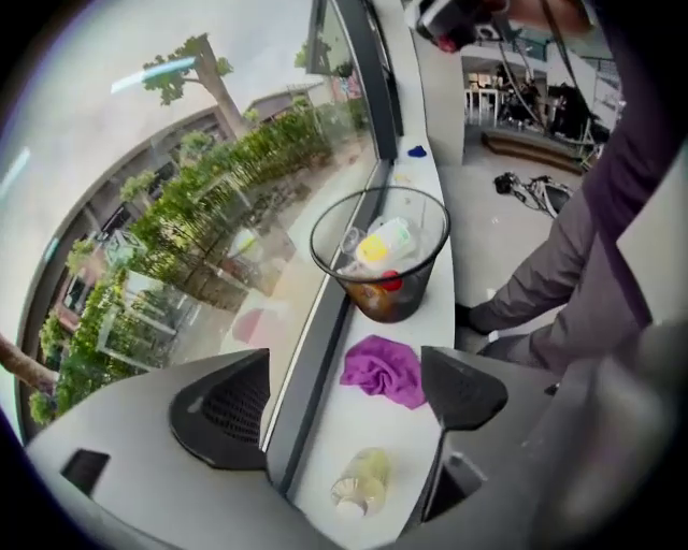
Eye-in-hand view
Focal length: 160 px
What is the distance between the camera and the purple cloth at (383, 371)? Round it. Roughly 29 centimeters.
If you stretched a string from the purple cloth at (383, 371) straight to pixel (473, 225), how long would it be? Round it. Roughly 109 centimeters.
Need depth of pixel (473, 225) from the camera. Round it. Roughly 89 centimeters.
